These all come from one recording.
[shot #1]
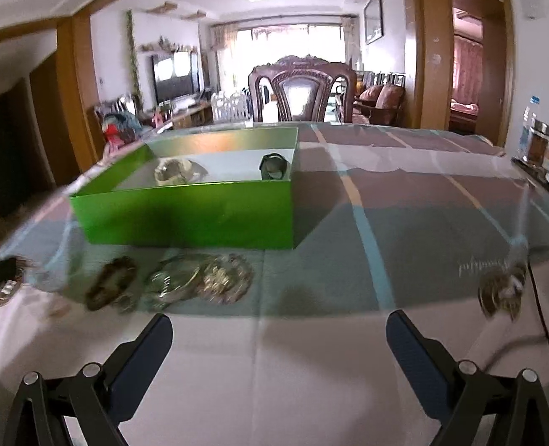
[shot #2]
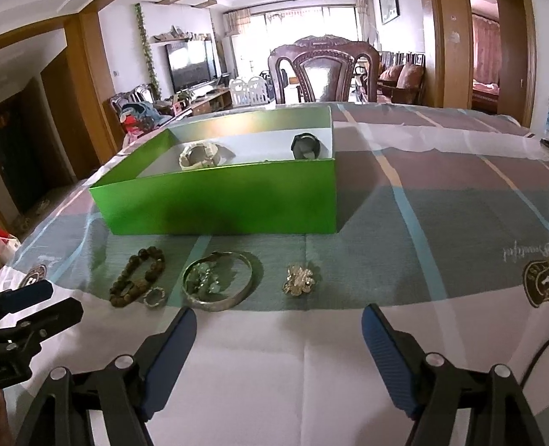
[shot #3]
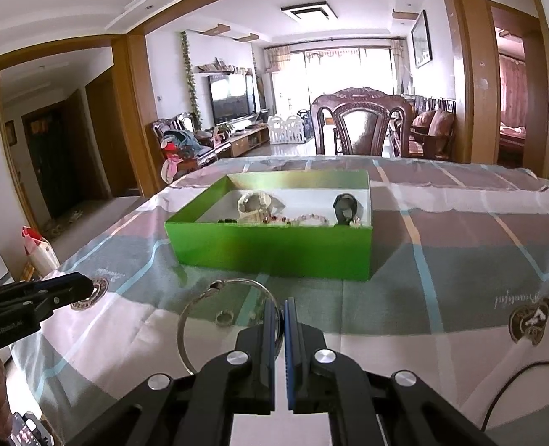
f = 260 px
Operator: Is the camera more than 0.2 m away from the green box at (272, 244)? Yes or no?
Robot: yes
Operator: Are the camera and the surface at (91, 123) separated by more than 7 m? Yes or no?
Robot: no
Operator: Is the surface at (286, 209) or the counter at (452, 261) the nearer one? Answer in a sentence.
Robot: Looking at the surface at (286, 209) and the counter at (452, 261), the camera sits closer to the counter at (452, 261).
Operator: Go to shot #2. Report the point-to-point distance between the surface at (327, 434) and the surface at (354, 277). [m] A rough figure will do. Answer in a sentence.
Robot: The real-world distance between the surface at (327, 434) and the surface at (354, 277) is approximately 0.12 m.
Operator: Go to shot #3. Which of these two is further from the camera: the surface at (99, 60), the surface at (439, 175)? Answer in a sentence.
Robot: Between the surface at (99, 60) and the surface at (439, 175), the greater distance from the camera belongs to the surface at (99, 60).
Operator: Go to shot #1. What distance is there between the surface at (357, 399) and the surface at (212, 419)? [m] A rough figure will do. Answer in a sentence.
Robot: The surface at (212, 419) lies at a distance from the surface at (357, 399) of about 0.09 m.
